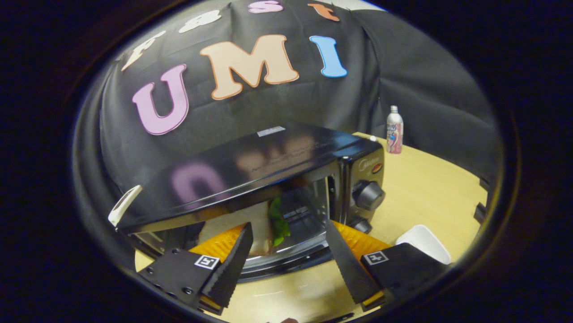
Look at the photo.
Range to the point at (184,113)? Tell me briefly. Estimated at 41.6 cm.
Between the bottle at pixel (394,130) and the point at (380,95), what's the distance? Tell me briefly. Looks like 54.9 cm.
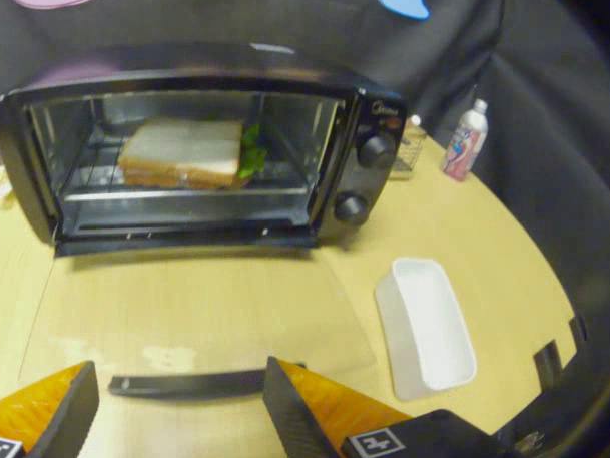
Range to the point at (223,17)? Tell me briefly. Estimated at 53.7 cm.
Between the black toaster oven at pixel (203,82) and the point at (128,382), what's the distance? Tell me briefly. Looks like 25.2 cm.
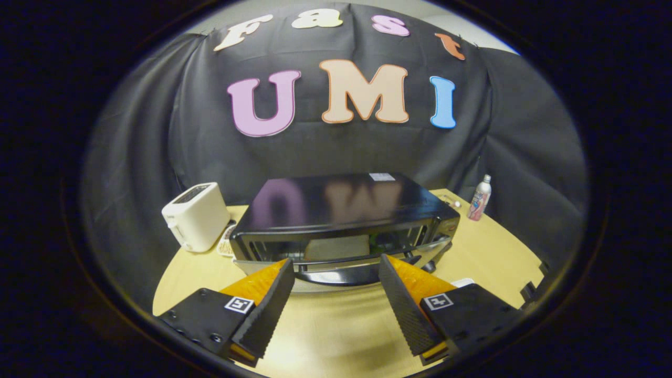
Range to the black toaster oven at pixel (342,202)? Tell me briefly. Estimated at 25.5 cm.
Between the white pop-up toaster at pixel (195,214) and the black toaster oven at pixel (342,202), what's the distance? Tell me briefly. Looks like 39.0 cm.
